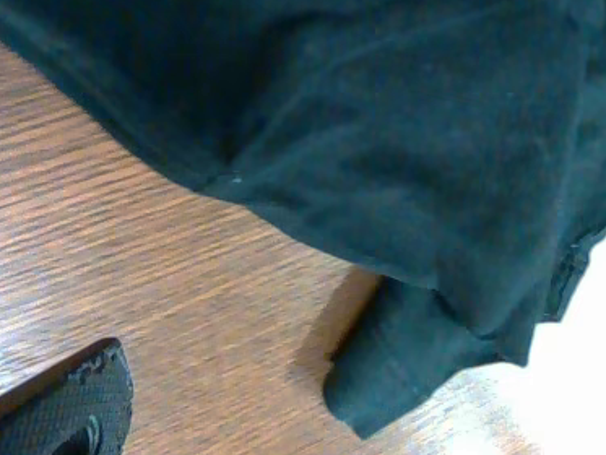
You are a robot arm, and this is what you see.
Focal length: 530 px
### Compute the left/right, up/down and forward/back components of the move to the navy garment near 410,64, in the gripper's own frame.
right 0.9 cm, then up 4.0 cm, then forward 5.9 cm

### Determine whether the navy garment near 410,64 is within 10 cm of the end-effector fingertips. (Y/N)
Y

